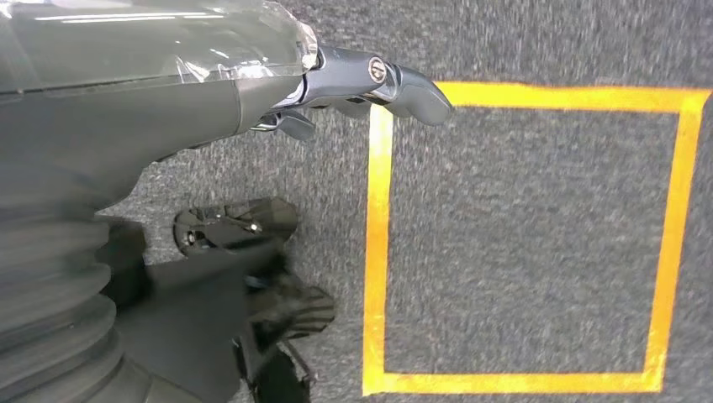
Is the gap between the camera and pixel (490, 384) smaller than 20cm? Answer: no
